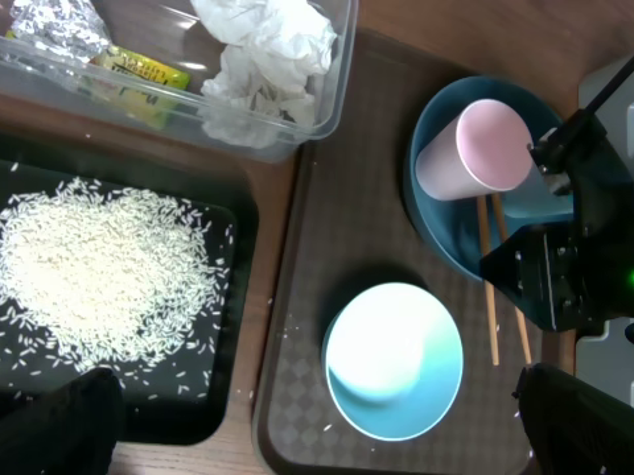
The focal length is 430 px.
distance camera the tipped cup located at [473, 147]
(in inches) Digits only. 13.3
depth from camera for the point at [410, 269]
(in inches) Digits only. 15.7
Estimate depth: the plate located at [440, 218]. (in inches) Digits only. 16.2
